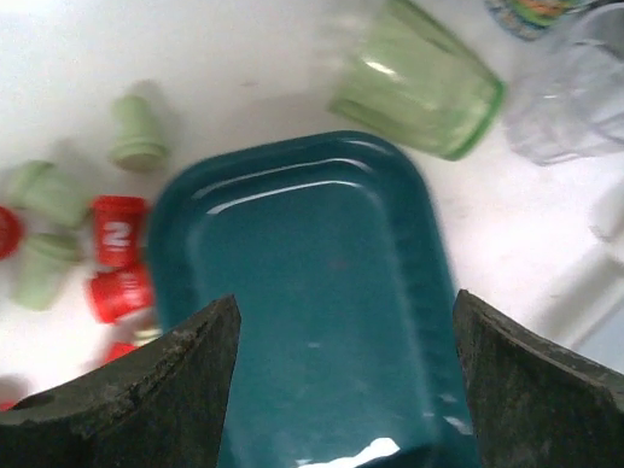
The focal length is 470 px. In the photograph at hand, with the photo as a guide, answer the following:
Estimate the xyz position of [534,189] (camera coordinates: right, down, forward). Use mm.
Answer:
(159, -32, 335)

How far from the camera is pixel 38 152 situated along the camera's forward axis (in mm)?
316

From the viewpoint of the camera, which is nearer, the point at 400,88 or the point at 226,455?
the point at 400,88

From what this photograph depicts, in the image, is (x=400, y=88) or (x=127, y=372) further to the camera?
(x=400, y=88)

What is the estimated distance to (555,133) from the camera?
310 mm

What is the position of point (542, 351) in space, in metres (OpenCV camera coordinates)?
(0.044, 0.022, 0.088)

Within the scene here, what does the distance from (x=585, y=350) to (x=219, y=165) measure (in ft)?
0.847

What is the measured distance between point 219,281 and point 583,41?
28.2 centimetres

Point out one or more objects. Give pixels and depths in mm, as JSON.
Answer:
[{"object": "basket", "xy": [318, 293], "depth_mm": 319}]

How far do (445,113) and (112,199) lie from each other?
210 mm

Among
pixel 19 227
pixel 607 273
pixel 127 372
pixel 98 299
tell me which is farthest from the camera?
pixel 607 273

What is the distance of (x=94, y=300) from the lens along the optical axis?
0.279m

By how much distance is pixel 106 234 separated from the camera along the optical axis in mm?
288

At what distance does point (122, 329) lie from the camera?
310mm

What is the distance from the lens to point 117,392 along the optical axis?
0.262ft

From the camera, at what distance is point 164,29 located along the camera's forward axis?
327 mm

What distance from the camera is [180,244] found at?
305 mm

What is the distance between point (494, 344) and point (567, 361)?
0.024 meters
